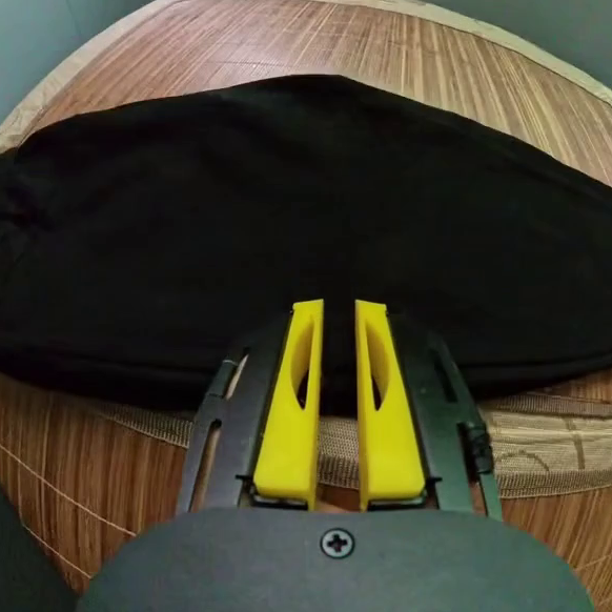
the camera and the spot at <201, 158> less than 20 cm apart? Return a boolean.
false
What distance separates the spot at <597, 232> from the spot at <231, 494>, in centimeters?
41.6
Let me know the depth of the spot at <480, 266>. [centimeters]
20.7
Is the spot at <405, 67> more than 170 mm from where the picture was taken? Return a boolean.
true
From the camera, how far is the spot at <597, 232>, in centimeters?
23.2
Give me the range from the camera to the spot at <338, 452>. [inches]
6.8
